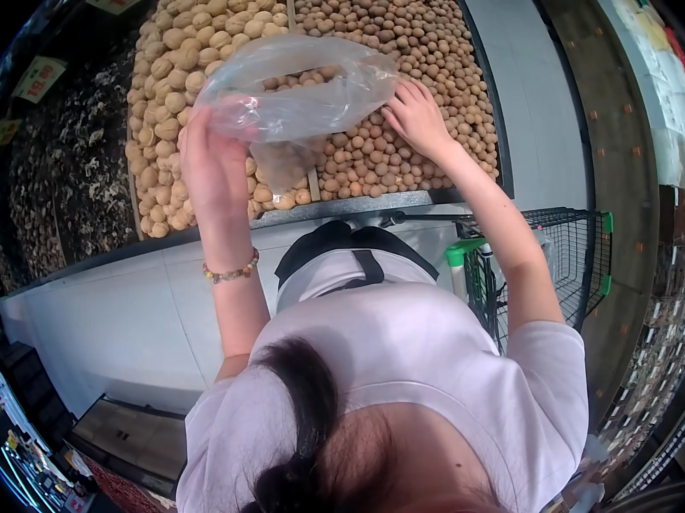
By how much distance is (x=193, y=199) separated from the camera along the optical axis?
0.19m

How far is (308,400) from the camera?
151mm

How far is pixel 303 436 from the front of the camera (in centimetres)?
13.9

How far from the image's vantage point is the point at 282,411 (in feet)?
0.54

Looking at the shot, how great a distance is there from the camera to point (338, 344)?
0.680 feet

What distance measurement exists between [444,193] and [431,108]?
19.1 cm

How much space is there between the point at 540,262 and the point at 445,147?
0.21m

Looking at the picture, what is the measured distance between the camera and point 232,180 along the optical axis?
0.722 ft

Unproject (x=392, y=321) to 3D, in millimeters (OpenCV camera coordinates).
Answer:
(42, 55, 214)

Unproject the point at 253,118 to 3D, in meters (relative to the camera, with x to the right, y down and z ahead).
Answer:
(-0.072, -0.112, 0.182)

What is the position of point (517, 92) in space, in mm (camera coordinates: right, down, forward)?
(1124, -1083, 1174)

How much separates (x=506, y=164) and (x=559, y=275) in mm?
835

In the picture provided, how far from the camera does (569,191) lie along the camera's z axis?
1.19 meters

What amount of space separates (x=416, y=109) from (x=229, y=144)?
27.5cm

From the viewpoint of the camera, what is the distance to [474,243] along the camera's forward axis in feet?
1.45

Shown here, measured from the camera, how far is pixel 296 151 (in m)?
0.38
